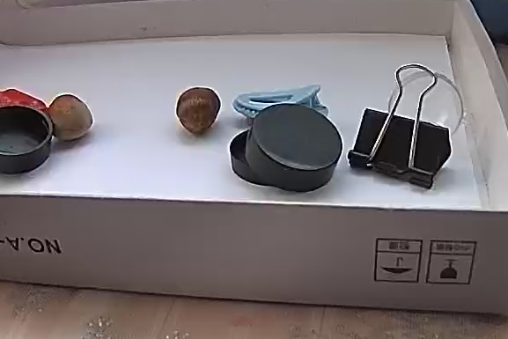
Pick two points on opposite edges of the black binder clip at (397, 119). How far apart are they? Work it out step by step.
True size ≈ 3.2 cm
Edges: (369, 109), (449, 138)
Size in the image = √((449 - 369)² + (138 - 109)²) = 85 px
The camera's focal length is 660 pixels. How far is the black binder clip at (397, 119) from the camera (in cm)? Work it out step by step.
Depth = focal length · true size / size in the image = 660 · 3.2 / 85 = 24.8 cm
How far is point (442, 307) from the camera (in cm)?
18.0
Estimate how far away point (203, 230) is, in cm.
17.1
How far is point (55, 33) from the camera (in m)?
0.37
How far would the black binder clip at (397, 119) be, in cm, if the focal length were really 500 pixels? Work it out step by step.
Depth = focal length · true size / size in the image = 500 · 3.2 / 85 = 18.8 cm
